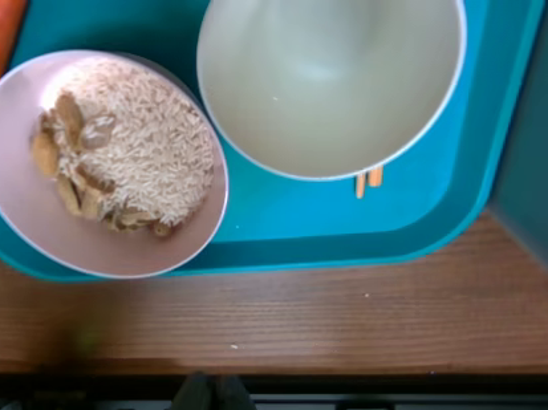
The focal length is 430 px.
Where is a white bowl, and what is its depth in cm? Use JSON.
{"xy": [329, 73], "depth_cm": 20.4}
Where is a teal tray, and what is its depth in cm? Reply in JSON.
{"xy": [297, 224], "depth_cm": 26.8}
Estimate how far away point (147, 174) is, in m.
0.223
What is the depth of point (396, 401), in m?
0.340
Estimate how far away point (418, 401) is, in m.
0.339
